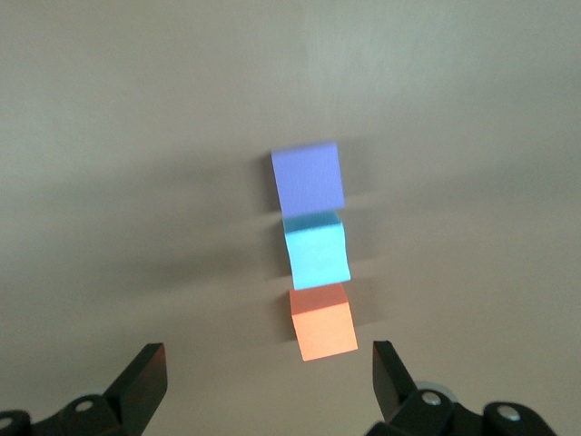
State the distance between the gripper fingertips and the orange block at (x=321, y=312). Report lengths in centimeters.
21.8 cm away.

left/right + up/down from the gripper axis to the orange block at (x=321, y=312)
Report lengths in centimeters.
Move 4.4 cm to the right and 6.4 cm down.

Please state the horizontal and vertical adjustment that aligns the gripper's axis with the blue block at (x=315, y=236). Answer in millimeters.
Aligning the claw with the blue block at (x=315, y=236) in the gripper's frame takes 36 mm to the right and 20 mm up.

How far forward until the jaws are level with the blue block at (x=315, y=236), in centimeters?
Something like 19.5 cm.

